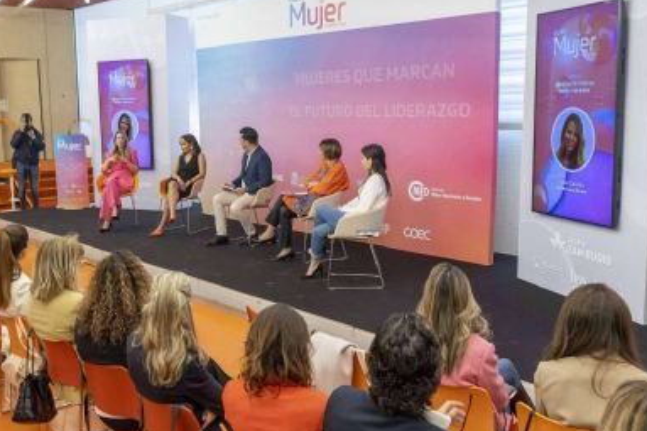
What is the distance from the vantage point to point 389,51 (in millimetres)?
7381

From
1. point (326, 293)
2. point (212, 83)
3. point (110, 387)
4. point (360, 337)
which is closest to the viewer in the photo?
point (110, 387)

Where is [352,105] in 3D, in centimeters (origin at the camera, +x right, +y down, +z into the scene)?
(31, -122, 783)

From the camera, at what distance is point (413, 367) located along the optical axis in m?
1.88

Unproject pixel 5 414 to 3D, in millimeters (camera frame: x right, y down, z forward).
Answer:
(-1955, 1230, 4171)

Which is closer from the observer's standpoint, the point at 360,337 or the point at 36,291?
the point at 36,291

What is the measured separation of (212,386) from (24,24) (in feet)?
44.2

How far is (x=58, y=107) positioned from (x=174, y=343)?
13294mm

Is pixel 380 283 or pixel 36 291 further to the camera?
pixel 380 283

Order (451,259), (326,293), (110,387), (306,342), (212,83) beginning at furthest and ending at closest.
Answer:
(212,83), (451,259), (326,293), (110,387), (306,342)

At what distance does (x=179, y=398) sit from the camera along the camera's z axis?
9.20 feet

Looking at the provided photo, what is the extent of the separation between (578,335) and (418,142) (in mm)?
4781

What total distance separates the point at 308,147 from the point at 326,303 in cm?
313

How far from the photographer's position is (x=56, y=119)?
1464 cm

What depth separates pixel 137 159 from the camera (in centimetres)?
1019

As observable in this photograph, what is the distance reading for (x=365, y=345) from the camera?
4.97 m

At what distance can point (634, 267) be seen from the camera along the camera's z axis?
200 inches

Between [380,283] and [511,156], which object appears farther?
[511,156]

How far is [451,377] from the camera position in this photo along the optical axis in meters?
2.91

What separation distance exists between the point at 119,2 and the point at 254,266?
8.72 m

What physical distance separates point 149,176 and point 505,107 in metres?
5.33

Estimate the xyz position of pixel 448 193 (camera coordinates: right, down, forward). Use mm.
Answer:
(1212, -217, 7050)

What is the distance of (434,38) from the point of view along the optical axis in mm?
7007
